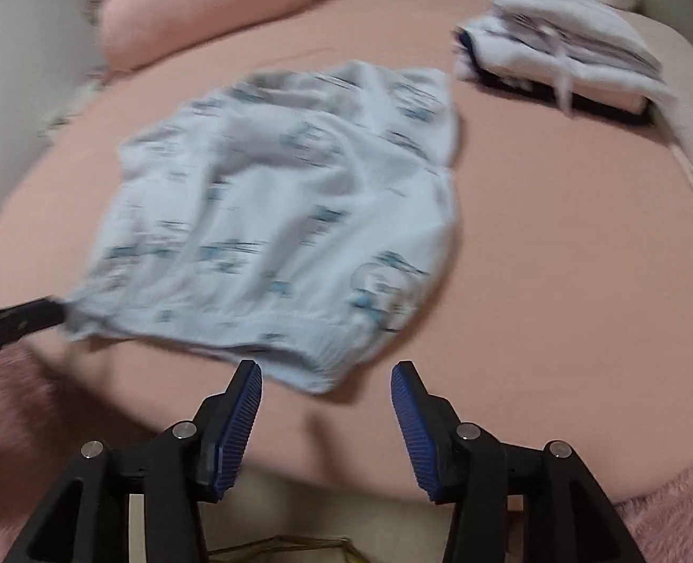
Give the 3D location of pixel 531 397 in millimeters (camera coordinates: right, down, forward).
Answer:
(109, 65, 159)

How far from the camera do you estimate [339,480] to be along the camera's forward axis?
0.156 metres

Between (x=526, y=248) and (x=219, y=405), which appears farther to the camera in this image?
(x=526, y=248)

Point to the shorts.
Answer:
(283, 221)

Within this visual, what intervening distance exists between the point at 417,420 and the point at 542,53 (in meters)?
0.353

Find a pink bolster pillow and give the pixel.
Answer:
(209,9)

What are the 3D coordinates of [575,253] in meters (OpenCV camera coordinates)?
(0.171, -0.022, 0.198)

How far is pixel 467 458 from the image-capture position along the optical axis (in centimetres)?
7.1

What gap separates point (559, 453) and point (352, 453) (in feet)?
0.401

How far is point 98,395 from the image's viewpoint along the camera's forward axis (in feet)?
0.708

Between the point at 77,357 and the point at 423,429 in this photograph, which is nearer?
the point at 423,429

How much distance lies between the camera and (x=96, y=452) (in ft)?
0.195

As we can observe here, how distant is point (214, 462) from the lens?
0.220 feet

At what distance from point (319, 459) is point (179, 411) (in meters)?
0.106

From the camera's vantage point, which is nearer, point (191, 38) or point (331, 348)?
point (331, 348)

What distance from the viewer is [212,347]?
0.207 meters

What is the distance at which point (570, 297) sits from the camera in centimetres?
18.3

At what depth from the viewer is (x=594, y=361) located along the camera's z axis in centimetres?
15.8
